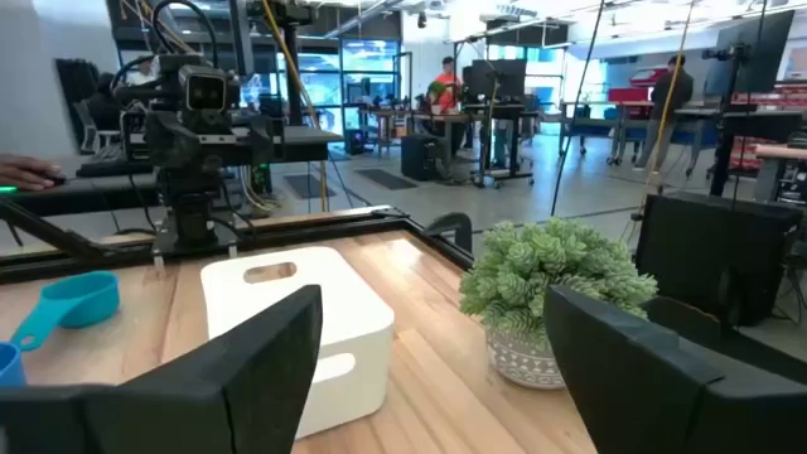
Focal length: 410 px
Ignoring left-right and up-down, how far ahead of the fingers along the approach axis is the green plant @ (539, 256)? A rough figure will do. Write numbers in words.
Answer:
Eight inches
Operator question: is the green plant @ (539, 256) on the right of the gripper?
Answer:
Yes
